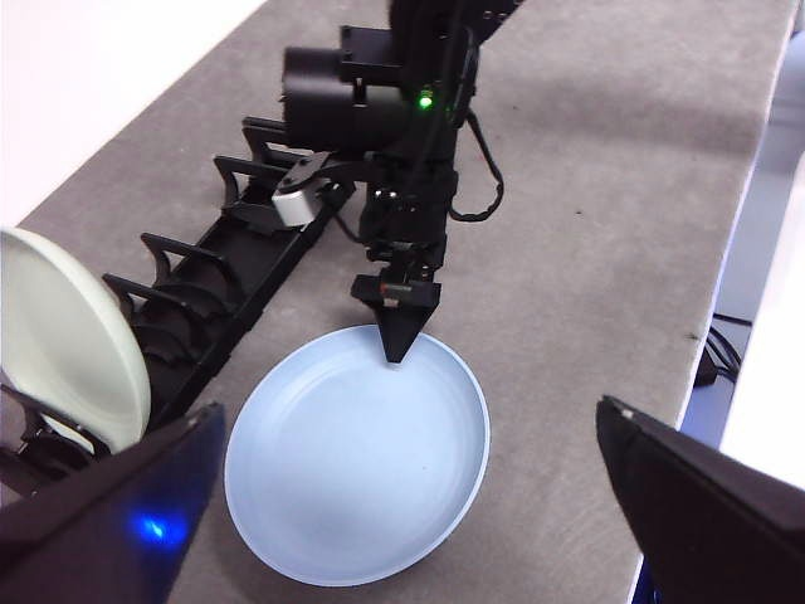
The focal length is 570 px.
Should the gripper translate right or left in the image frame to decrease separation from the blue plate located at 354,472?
Left
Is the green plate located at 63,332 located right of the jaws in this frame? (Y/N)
N
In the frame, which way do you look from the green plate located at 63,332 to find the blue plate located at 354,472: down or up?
Down
